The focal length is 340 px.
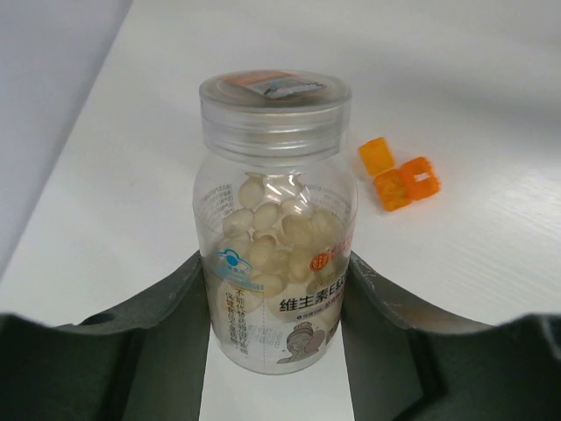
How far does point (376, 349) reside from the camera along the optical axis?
0.079m

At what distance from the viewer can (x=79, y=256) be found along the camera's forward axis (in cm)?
54.3

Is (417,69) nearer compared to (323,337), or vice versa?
(323,337)

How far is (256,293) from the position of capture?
0.104 metres

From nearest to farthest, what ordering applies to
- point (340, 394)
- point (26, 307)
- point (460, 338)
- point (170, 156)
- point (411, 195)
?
point (460, 338) < point (411, 195) < point (340, 394) < point (170, 156) < point (26, 307)

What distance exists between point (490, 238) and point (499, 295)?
0.177 feet

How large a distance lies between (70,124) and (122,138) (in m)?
0.132

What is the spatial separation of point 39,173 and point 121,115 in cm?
19.1

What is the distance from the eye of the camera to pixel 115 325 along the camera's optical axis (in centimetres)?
7.2

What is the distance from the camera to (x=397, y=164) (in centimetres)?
36.8

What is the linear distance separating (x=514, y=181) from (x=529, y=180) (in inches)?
0.45

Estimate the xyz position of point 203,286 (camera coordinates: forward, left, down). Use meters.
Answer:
(0.120, 0.028, 0.026)

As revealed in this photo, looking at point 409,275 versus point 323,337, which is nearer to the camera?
point 323,337

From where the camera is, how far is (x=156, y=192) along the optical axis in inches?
19.40

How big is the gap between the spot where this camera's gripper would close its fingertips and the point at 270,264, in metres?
0.051

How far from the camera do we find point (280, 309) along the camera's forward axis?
0.351 ft

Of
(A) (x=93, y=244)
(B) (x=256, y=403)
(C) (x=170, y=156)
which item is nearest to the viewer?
(B) (x=256, y=403)

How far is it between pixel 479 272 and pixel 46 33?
0.643m

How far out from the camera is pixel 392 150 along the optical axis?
14.63 inches

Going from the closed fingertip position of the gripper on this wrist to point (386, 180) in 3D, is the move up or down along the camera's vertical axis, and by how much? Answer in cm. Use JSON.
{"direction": "up", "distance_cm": 5.2}

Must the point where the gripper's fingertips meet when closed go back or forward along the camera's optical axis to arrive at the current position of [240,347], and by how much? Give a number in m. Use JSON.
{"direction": "back", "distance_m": 0.029}

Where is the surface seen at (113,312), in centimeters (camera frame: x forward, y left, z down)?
(8.4, 4.2, 2.4)

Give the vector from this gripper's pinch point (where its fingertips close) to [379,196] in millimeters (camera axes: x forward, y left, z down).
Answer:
(223, -106, -35)

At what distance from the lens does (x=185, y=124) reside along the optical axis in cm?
48.4

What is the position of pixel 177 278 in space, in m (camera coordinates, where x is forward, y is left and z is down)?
(0.109, 0.034, 0.021)

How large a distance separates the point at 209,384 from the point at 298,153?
1.406 ft

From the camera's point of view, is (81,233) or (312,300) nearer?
(312,300)
